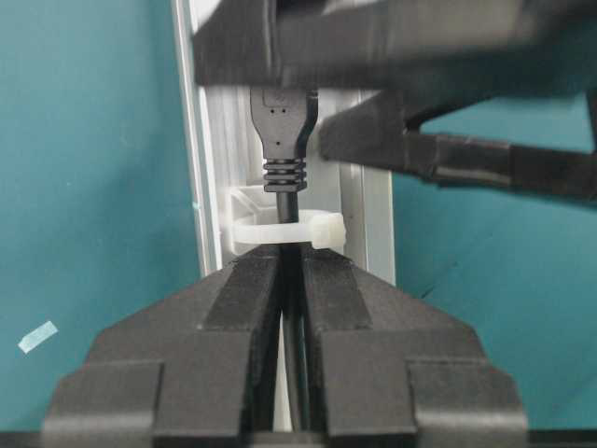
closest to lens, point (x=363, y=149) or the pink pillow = Not in view.
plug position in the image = (x=280, y=122)
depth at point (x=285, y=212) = 15 centimeters.
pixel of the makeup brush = No makeup brush in this image.
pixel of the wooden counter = Not in the image.
